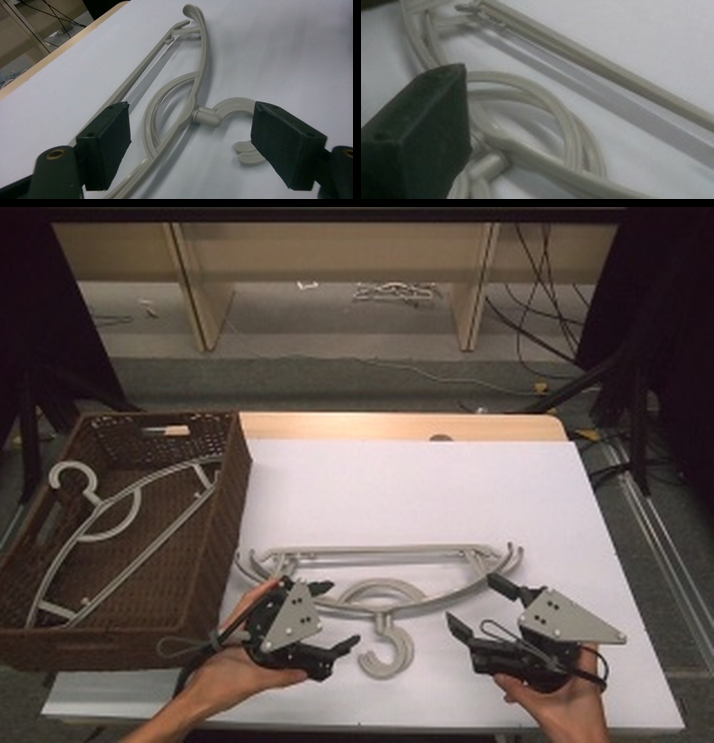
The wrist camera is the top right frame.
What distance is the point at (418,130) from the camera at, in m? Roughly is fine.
0.07 metres
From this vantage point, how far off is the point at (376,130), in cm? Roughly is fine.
7 centimetres
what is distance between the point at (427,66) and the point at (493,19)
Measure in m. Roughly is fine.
0.09 metres
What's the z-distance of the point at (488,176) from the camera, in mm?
231 millimetres
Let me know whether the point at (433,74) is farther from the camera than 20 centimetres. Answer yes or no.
No
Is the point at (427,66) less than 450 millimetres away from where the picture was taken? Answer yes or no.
Yes
